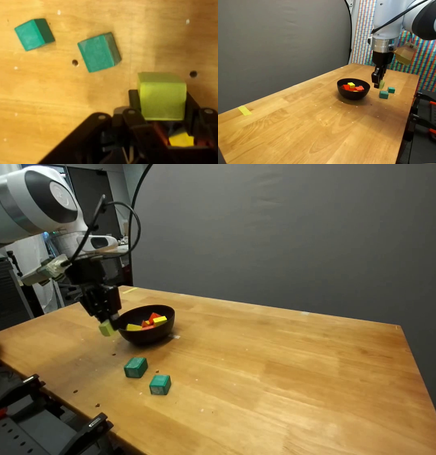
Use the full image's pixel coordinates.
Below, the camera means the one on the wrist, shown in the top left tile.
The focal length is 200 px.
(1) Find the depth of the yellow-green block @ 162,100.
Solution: ~150mm
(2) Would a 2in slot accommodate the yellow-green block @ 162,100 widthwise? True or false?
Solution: True
